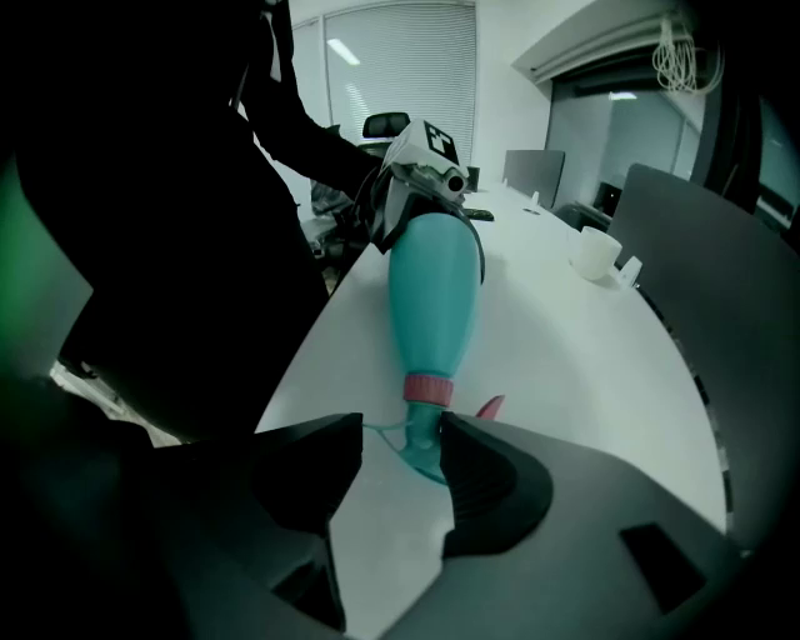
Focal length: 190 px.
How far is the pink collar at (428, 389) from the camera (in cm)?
11.1
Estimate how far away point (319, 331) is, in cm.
21.0
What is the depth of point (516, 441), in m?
0.054
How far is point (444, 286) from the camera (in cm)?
11.8
